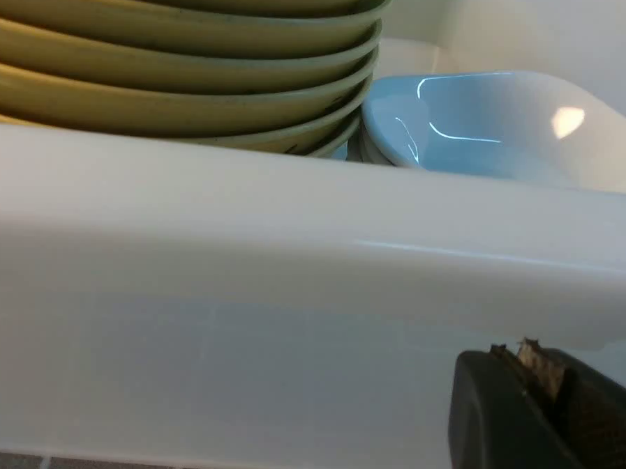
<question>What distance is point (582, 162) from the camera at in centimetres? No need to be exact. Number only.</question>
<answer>34</answer>
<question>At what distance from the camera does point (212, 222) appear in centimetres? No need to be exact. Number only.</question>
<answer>11</answer>
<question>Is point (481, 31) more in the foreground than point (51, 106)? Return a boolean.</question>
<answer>false</answer>
